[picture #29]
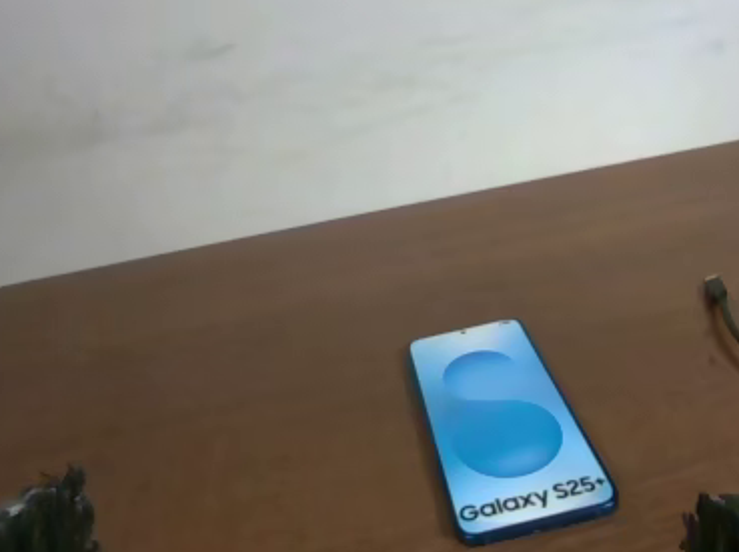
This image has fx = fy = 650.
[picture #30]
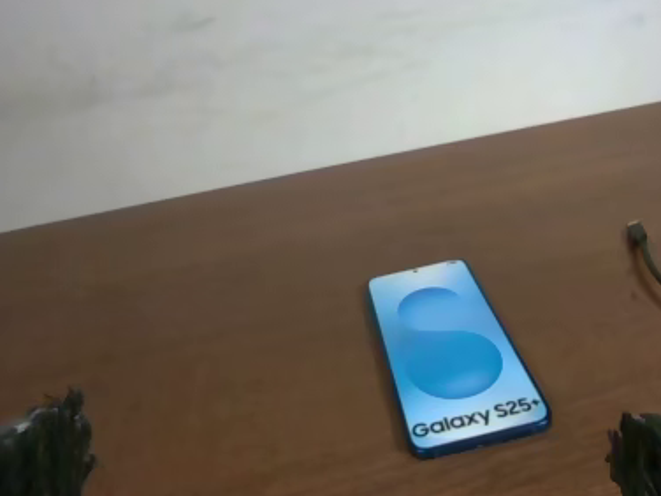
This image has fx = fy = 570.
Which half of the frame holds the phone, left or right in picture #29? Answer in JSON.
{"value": "right"}
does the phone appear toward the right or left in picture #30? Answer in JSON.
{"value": "right"}
